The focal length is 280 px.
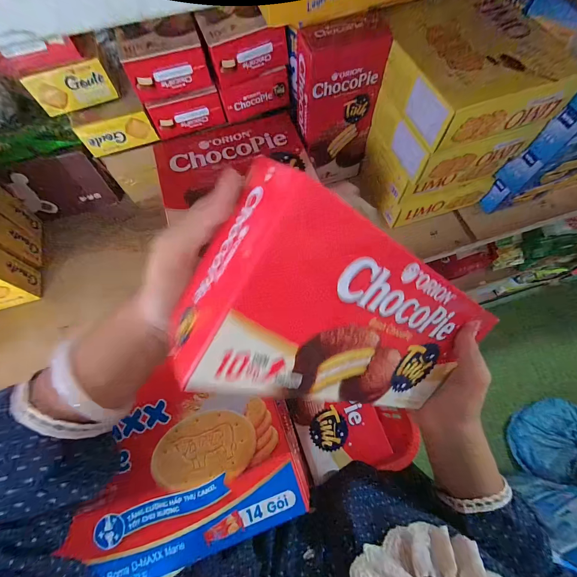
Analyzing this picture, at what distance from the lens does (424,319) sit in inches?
7.93

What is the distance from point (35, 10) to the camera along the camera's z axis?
114 mm

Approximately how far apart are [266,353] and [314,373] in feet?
0.132

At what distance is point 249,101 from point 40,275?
487 millimetres

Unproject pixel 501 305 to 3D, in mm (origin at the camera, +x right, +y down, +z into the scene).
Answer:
(1423, 117, 1851)

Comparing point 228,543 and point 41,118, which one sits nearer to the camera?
point 228,543

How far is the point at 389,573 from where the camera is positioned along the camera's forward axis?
0.619ft

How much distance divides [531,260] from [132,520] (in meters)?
1.238

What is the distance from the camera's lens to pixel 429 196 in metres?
0.483

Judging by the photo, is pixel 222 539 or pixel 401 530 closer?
pixel 401 530

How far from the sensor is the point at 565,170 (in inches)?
18.10

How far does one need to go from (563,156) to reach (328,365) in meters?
0.514

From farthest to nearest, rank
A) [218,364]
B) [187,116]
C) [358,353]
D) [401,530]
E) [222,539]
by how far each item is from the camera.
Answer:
[187,116] > [222,539] > [401,530] > [358,353] > [218,364]

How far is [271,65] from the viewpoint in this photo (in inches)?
17.78

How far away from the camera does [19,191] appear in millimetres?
524

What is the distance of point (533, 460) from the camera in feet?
3.999

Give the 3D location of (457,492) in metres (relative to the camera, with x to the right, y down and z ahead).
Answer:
(0.167, 0.201, 0.270)

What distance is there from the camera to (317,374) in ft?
0.589

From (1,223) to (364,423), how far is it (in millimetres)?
645

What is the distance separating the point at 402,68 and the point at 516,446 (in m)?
1.635

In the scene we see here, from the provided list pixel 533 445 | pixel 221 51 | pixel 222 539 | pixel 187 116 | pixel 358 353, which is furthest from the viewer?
pixel 533 445

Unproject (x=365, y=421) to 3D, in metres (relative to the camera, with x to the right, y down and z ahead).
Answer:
(0.109, 0.186, 0.388)
